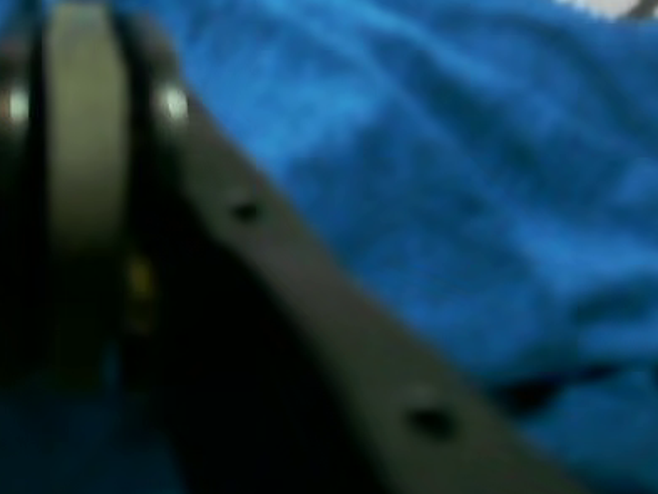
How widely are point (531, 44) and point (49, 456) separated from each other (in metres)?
0.15

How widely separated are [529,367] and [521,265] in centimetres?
2.0

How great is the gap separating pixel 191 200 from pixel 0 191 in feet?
0.07

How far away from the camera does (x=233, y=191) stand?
9.1 cm

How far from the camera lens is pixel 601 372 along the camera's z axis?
0.707 ft

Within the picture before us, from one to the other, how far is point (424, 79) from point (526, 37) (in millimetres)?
32

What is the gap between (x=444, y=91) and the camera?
0.716ft

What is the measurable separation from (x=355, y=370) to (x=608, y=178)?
0.18 meters

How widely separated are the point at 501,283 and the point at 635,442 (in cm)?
4.6

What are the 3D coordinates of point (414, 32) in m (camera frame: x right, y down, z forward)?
(0.019, -0.049, 0.216)

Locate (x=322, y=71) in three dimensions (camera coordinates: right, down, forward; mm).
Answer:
(-1, -34, 181)

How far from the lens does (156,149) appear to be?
9.4 centimetres

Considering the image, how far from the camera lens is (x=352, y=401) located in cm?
7.0

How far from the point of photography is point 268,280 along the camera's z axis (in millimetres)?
80

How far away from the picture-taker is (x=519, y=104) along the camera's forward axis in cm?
22.9

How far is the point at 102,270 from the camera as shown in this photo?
0.10 m

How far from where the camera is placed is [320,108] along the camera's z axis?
17.7 centimetres

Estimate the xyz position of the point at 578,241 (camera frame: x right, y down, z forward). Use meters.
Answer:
(0.053, -0.002, 0.232)
